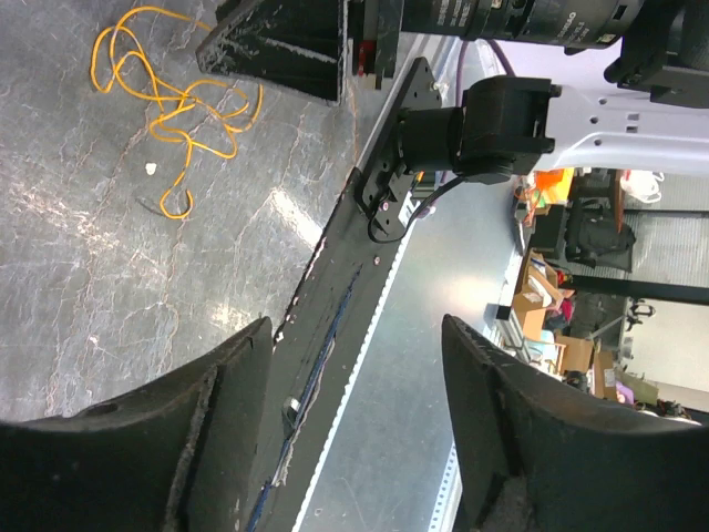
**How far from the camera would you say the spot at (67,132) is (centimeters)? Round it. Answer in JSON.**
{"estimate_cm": 21}

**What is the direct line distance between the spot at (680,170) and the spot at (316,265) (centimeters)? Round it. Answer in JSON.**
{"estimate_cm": 31}

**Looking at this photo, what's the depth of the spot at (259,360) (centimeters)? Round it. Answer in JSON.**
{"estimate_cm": 12}

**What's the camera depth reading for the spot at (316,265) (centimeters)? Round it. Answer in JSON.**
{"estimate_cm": 37}

